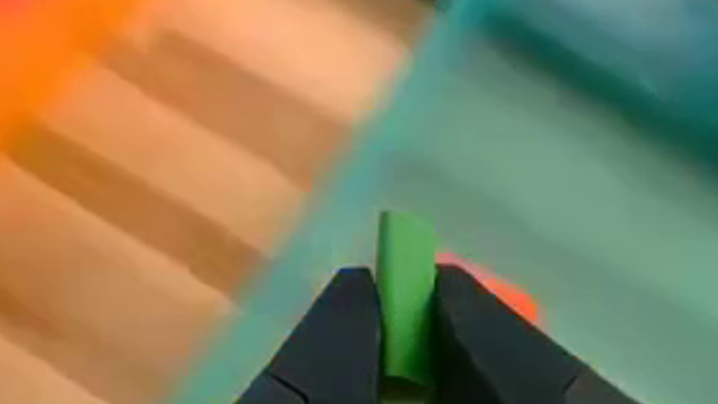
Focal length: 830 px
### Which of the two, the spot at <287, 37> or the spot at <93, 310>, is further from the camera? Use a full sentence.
Depth comparison of the spot at <287, 37> and the spot at <93, 310>: the farther is the spot at <287, 37>.

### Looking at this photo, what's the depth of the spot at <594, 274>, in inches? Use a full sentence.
The z-distance from the camera to the spot at <594, 274> is 11.2 inches.

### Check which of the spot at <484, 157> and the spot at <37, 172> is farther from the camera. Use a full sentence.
As for the spot at <484, 157> and the spot at <37, 172>, the farther away is the spot at <484, 157>.

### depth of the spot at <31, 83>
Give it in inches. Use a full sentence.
The scene depth at the spot at <31, 83> is 10.0 inches.

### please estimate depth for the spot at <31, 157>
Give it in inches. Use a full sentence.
The spot at <31, 157> lies at roughly 9.9 inches from the camera.

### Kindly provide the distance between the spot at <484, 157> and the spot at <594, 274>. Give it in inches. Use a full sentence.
The distance of the spot at <484, 157> from the spot at <594, 274> is about 2.1 inches.

